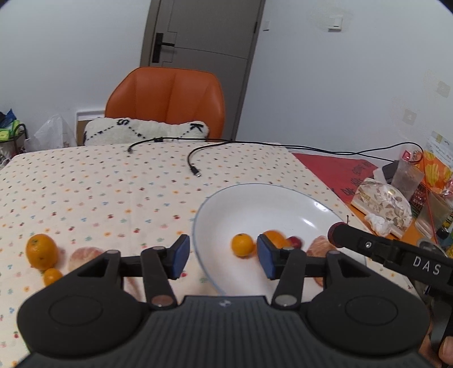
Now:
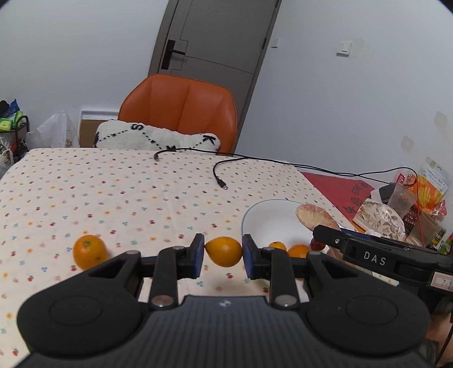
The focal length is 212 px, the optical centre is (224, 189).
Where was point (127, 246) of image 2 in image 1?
[81, 242]
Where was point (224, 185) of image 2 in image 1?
[197, 173]
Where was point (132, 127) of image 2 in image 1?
[118, 123]
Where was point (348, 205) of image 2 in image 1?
[347, 187]
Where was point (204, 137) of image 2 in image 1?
[192, 125]
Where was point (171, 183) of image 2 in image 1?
[140, 174]
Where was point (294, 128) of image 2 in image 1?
[292, 110]
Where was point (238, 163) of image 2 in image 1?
[220, 148]
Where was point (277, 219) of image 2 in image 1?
[249, 206]
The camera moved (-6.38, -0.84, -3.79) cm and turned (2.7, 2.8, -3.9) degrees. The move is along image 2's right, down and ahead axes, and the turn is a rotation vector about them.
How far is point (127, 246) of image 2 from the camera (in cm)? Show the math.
Same point in image 1: (81, 242)
Lens distortion: too large to triangulate
Depth ≈ 22.4 cm
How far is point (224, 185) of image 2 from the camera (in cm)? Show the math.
Same point in image 1: (197, 173)
Lens distortion: small
Without the rotation = (197, 173) rotated by (-2.7, -2.8, 3.9) degrees = (187, 181)
Parallax in x = 187 - 224 = -37 px
Pixels from centre = 187 - 224 = -37 px
Depth = (focal length · move right - pixels from centre · move ahead) / parallax = (212 · (-6.38) - (-37) · (-3.79)) / (-37) = (-1352.56 - 140.23) / (-37) = -1492.79 / (-37) = 40.3 cm
